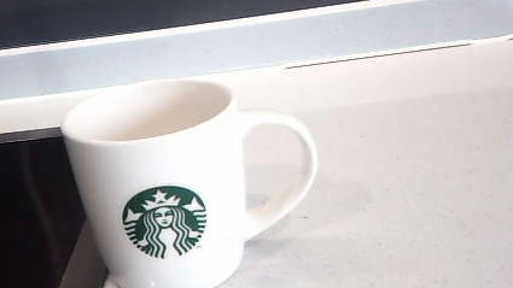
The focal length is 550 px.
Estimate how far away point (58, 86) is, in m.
0.605
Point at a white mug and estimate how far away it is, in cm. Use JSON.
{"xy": [153, 147], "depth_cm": 23.4}
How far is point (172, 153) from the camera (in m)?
0.237
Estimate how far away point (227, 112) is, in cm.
25.0
